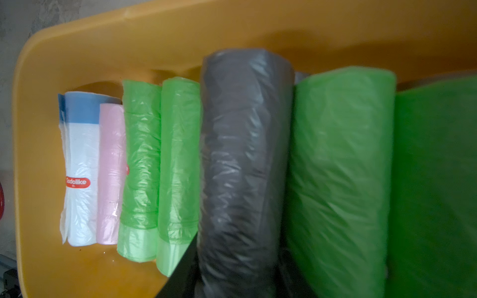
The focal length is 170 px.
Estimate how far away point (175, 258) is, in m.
0.136
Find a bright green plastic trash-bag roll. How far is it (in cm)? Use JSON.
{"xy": [338, 179], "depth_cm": 6.6}
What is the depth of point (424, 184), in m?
0.061
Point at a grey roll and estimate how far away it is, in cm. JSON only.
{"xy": [247, 79], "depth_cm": 7.2}
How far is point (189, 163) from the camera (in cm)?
13.5
